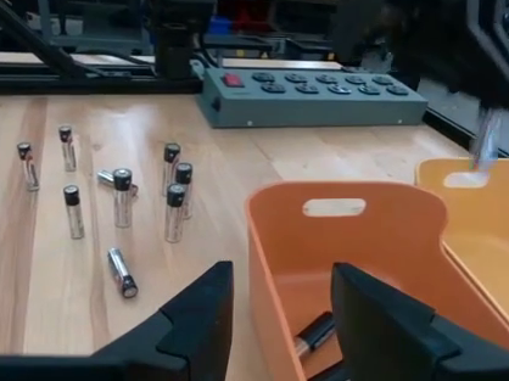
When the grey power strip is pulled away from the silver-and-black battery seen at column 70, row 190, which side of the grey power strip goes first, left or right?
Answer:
right
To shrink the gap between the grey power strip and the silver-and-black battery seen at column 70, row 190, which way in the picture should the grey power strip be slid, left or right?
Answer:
left
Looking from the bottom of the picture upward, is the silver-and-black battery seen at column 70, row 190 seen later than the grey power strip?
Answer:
no
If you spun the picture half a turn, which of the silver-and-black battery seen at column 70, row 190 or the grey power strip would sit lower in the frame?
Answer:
the grey power strip
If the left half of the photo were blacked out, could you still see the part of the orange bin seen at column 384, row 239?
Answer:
yes
